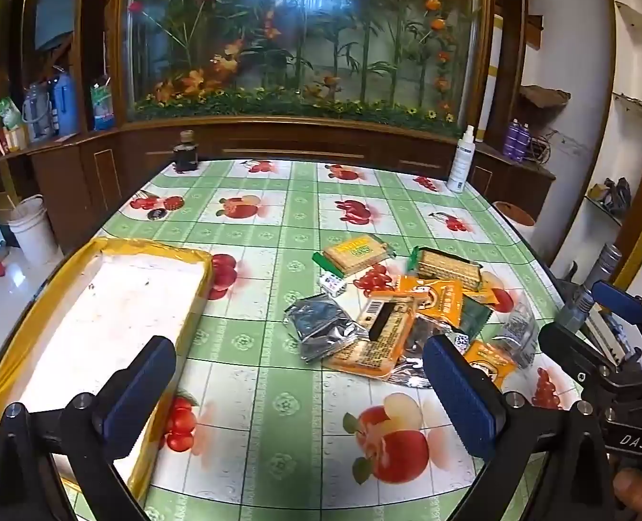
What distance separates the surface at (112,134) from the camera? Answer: approximately 1089 mm
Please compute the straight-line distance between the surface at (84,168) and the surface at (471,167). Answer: approximately 2015 mm
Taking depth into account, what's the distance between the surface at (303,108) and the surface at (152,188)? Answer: approximately 950 mm
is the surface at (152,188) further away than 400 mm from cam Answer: yes
